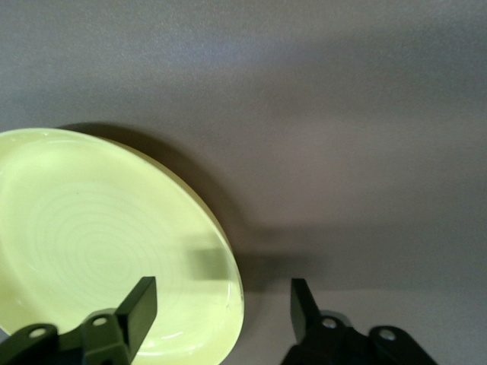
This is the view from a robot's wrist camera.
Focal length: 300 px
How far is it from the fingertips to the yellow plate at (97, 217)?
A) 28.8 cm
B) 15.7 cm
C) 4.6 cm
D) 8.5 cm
D
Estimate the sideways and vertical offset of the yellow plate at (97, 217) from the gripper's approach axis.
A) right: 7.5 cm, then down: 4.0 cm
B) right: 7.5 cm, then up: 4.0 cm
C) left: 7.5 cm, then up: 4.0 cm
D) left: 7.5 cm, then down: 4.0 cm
C
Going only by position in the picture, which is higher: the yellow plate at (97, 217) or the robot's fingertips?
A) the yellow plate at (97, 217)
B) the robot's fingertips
A
